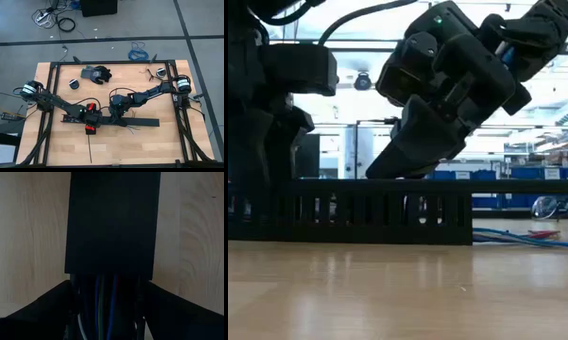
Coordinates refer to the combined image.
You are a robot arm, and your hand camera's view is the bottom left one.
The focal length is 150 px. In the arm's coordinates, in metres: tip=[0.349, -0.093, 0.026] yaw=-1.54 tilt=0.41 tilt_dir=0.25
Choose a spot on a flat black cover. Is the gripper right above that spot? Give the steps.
Flat black cover: at (112, 219)
Spot straight below the gripper: (106, 286)
Offset right in the image ~ 0.004 m
Offset up in the image ~ 0.041 m
Image right, in the arm's axes = (cos(yaw), sin(yaw)) = (cos(-1.54), sin(-1.54)) = (0.031, -1.000)
Image up, in the arm's axes = (-sin(yaw), cos(yaw)) = (1.000, 0.031)
Move = offset right * image right + offset up * image up = 0.004 * (0.031, -1.000) + 0.041 * (1.000, 0.031) = (0.041, -0.003) m
Target = tip + move = (0.349, -0.093) + (0.041, -0.003) = (0.390, -0.096) m
Length of the move = sqrt(0.041**2 + (-0.003)**2) = 0.041 m
Lined up (within 0.02 m)? 0.041 >= 0.02, so no
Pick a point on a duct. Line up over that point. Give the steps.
Duct: at (74, 291)
Spot straight below the gripper: (106, 286)
Offset right in the image ~ -0.021 m
Offset up in the image ~ -0.002 m
Image right, in the arm's axes = (cos(yaw), sin(yaw)) = (cos(-1.54), sin(-1.54)) = (0.031, -1.000)
Image up, in the arm's axes = (-sin(yaw), cos(yaw)) = (1.000, 0.031)
Move = offset right * image right + offset up * image up = -0.021 * (0.031, -1.000) + (-0.002) * (1.000, 0.031) = (-0.003, 0.021) m
Target = tip + move = (0.349, -0.093) + (-0.003, 0.021) = (0.346, -0.072) m
Length of the move = sqrt((-0.003)**2 + 0.021**2) = 0.021 m
Lined up before moving (within 0.02 m)? 0.021 >= 0.02, so no
